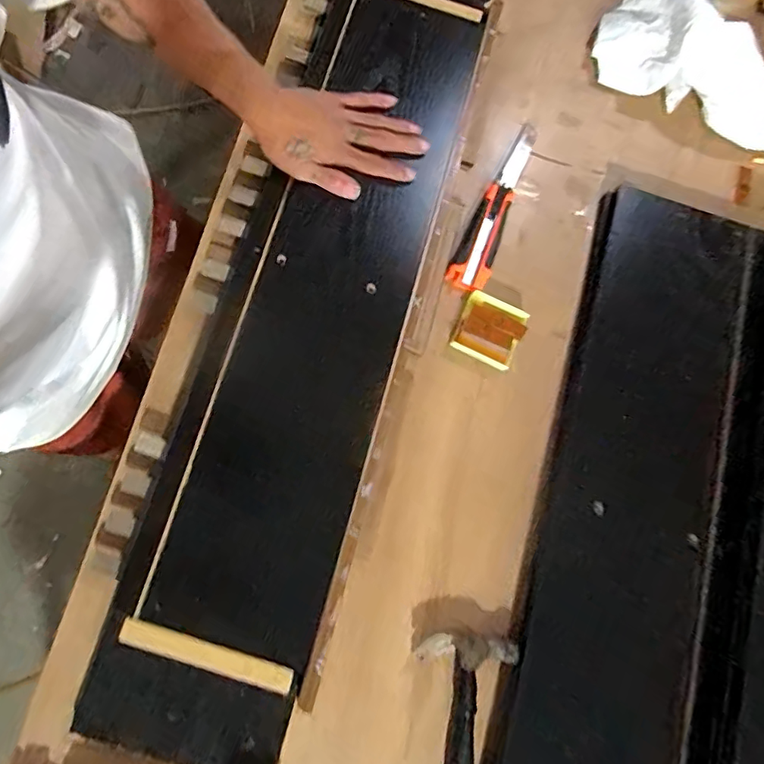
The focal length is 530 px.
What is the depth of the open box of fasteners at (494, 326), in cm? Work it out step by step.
Edges: (459, 312), (522, 339)
True span across the line of sight ~ 7.2 cm
Span in the image = sqrt((522 - 459)**2 + (339 - 312)**2) = 69 px
Distance = focal length * true span / span in the image = 530 * 7.2 / 69 = 55.3 cm
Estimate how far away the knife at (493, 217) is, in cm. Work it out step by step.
Edges: (535, 134), (457, 289)
True span across the line of sight ~ 19.3 cm
Span in the image = sqrt((535 - 457)**2 + (289 - 134)**2) = 174 px
Distance = focal length * true span / span in the image = 530 * 19.3 / 174 = 58.8 cm
